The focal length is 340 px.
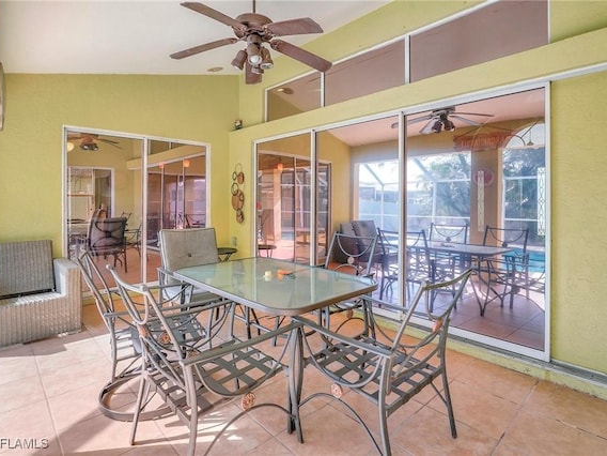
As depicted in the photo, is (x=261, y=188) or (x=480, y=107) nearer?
(x=480, y=107)

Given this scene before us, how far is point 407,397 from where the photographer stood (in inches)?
62.8

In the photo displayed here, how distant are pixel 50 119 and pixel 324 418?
4.16m

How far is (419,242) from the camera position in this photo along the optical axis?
3.96m

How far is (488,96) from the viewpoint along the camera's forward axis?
275 cm

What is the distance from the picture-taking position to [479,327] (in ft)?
10.2

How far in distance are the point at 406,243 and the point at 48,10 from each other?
3.57 m

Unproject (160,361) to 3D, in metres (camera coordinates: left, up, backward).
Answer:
(0.75, -0.70, -1.81)

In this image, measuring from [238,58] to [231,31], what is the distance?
1.33 meters

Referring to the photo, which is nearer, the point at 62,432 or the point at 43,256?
the point at 62,432

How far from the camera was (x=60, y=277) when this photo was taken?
3469 millimetres

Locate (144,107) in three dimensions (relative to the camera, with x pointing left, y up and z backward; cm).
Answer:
(208, 158, -453)

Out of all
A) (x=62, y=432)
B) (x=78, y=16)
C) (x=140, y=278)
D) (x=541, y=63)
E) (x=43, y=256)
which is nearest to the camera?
(x=62, y=432)

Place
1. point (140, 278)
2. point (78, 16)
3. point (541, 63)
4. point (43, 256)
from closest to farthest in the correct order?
point (541, 63), point (78, 16), point (43, 256), point (140, 278)

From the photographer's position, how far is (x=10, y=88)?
11.8 ft

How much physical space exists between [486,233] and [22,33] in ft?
15.4

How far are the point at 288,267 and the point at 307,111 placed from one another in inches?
88.7

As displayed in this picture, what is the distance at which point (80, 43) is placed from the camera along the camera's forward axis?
329cm

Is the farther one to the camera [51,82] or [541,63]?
[51,82]

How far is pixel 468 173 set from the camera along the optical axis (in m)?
4.07

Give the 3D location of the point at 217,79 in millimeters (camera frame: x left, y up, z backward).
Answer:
(1297, 2248, -5188)

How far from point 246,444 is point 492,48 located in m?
3.40

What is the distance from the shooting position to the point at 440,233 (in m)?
4.17
